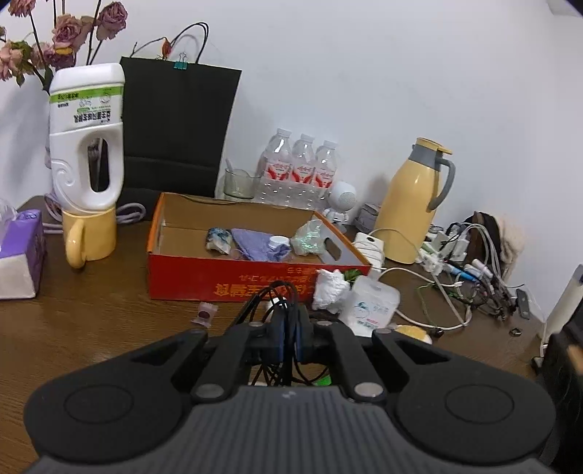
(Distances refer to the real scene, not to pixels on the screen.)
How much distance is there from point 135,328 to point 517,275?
1.553m

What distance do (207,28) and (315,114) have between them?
34.6 cm

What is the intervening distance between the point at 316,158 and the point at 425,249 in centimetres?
43.0

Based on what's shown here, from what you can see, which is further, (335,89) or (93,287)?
(335,89)

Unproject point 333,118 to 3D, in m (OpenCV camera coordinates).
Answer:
(0.111, -0.329, 0.652)

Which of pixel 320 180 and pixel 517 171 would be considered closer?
pixel 320 180

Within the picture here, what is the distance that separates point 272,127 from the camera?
0.620m

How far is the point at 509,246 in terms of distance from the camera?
0.916 metres

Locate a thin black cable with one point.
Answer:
(272, 292)

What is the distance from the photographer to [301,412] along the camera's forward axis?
0.052m

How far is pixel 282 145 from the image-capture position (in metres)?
0.618

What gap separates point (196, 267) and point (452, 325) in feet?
1.538

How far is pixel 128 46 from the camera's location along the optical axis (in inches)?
15.68

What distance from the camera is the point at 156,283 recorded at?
306mm

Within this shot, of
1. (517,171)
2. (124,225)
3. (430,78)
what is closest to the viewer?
(124,225)

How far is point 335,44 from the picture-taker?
0.548 metres

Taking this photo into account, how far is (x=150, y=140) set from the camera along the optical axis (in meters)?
0.448

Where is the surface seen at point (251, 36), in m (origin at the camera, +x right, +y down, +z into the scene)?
(-0.092, -0.478, 0.487)
